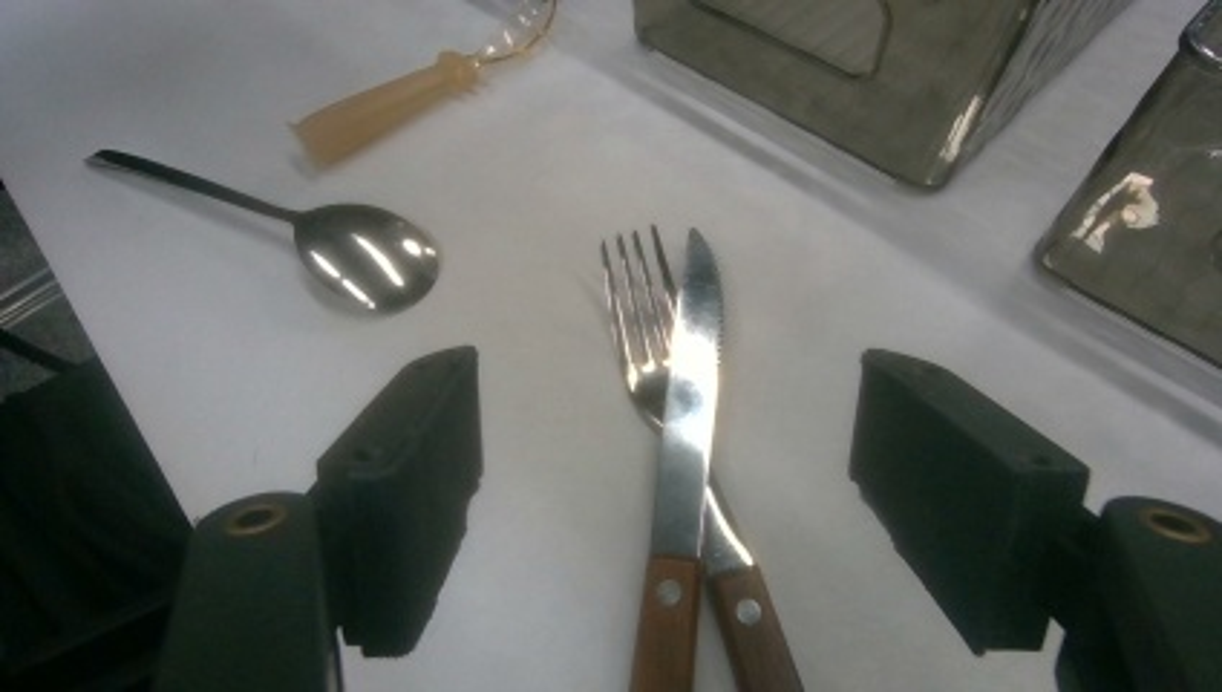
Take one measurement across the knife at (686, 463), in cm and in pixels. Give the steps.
True span ~ 1.2 cm
Edge pixels: (662, 461), (708, 465)
Apparent span = sqrt((708 - 662)**2 + (465 - 461)**2) = 46 px
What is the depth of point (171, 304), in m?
0.22
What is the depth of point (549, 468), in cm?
18.0
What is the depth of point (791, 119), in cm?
24.3
